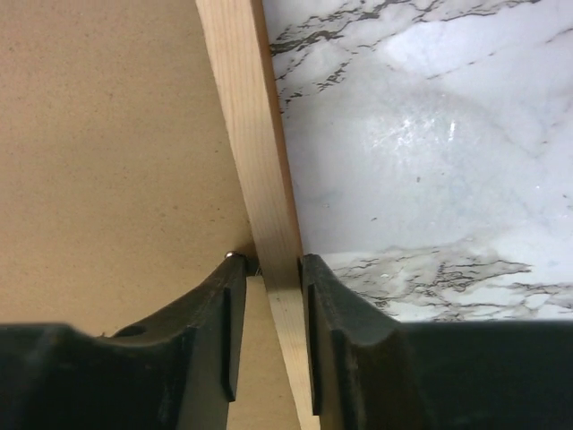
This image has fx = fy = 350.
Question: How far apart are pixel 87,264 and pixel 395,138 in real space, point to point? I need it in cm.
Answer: 14.8cm

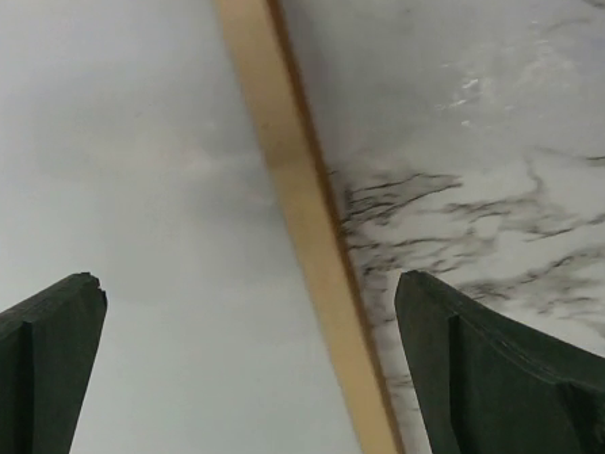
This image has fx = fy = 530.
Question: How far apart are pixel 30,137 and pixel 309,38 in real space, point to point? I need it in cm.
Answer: 11.1cm

